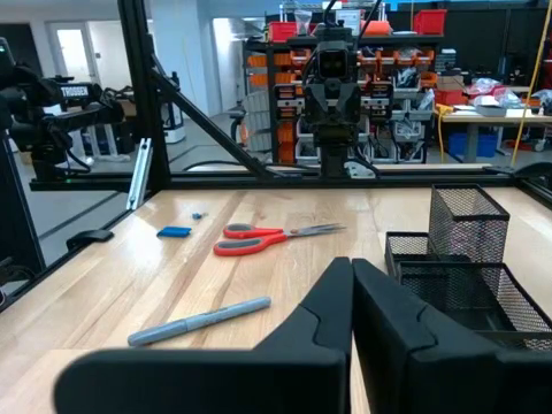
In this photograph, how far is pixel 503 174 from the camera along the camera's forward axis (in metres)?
0.703

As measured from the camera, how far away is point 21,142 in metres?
0.771

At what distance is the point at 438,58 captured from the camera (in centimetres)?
214.3

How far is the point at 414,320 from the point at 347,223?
0.516 m

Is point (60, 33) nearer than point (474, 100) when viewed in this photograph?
No

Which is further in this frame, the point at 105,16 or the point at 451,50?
the point at 105,16

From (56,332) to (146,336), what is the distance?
0.097m

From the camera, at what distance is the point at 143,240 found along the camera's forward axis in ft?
1.842

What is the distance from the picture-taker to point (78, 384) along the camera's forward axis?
37 mm

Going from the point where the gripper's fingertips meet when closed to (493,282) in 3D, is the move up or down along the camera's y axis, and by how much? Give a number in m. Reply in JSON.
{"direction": "down", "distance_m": 0.055}

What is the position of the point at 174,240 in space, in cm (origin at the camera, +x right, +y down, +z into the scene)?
(-14.6, 4.9, 55.4)

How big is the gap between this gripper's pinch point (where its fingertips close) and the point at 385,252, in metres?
0.364

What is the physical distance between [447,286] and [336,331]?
342mm

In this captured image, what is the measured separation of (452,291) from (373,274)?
0.315 meters

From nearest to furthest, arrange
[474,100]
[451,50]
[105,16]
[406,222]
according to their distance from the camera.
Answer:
[406,222], [474,100], [451,50], [105,16]

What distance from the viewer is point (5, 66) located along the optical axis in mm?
744

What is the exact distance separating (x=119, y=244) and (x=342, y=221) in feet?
1.088

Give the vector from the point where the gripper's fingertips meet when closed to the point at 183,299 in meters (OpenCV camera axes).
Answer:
(-0.121, 0.082, 0.306)

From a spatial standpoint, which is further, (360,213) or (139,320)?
(360,213)

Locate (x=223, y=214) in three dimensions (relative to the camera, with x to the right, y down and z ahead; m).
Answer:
(-0.087, 0.013, 0.641)

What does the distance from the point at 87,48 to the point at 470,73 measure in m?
4.767

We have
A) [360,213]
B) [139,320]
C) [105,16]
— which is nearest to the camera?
[139,320]

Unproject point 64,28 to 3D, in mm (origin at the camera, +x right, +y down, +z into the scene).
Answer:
(-2623, -2237, 4899)

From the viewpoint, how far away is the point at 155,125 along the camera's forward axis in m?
0.743

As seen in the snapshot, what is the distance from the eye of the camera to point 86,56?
503.1cm

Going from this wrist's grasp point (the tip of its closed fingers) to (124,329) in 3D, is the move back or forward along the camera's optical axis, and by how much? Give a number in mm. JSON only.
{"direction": "forward", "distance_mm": 265}

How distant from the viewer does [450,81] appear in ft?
7.874
